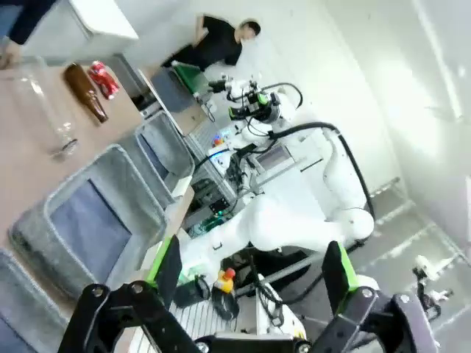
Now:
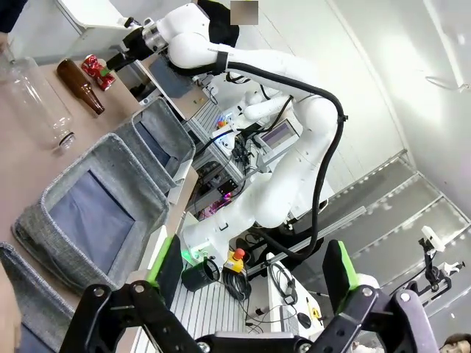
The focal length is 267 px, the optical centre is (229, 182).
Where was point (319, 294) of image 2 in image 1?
[304, 317]
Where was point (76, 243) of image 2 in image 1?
[75, 254]
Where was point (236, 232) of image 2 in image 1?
[229, 251]
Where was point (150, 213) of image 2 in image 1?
[147, 228]
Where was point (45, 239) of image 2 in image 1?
[44, 247]
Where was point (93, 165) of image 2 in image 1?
[93, 175]
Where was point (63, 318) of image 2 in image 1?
[58, 328]
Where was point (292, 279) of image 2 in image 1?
[280, 302]
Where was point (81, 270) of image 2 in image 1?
[78, 281]
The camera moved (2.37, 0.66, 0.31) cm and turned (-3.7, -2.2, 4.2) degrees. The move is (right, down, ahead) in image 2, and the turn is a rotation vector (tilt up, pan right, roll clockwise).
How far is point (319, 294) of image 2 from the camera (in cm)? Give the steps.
In image 1: (304, 317)
Lens distortion: too large to triangulate
Depth by eye ≈ 198.6 cm
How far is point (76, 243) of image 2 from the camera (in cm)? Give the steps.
In image 1: (75, 254)
Lens distortion: too large to triangulate
Depth by eye ≈ 41.3 cm
